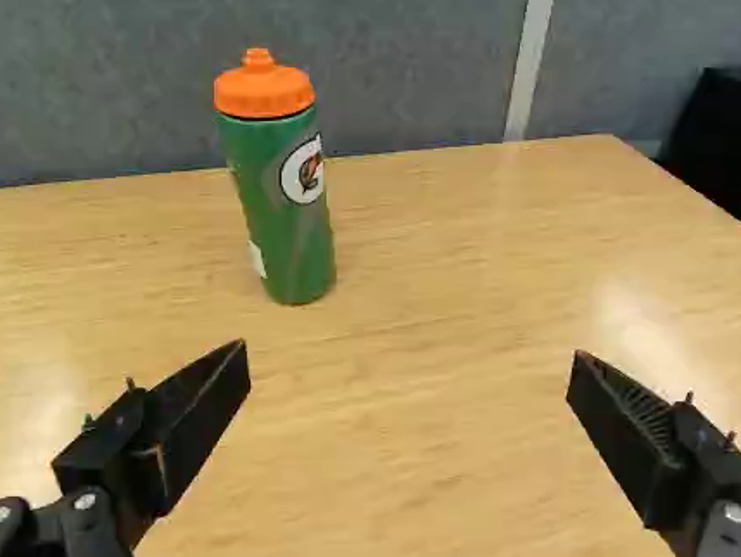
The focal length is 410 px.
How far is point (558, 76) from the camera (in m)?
0.67
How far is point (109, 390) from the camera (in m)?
0.33
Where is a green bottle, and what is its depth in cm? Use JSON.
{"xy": [285, 213], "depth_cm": 33.1}
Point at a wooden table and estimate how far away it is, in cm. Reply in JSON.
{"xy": [429, 436], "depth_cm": 30.4}
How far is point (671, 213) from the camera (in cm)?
53.8
